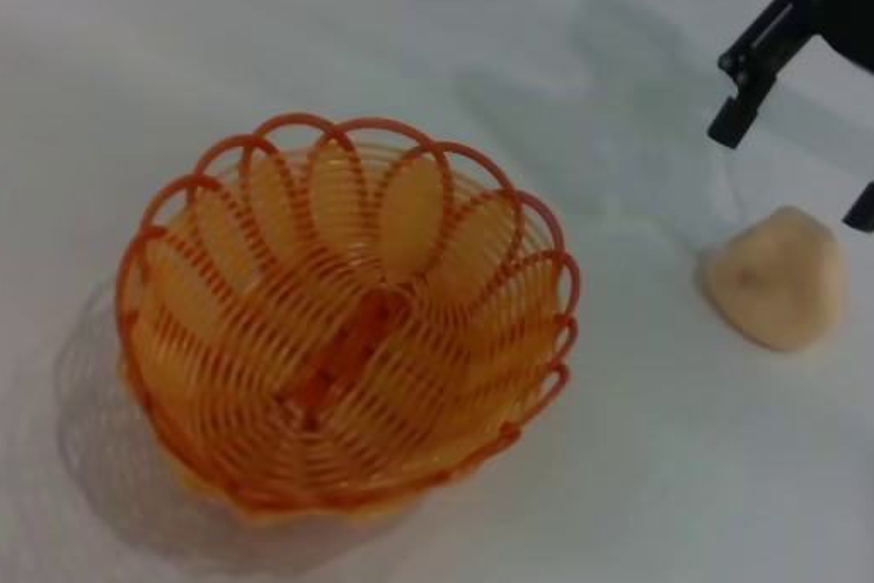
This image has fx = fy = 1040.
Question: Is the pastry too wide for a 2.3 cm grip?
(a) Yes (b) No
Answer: a

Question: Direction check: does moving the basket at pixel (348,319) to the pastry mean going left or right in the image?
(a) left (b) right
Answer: b

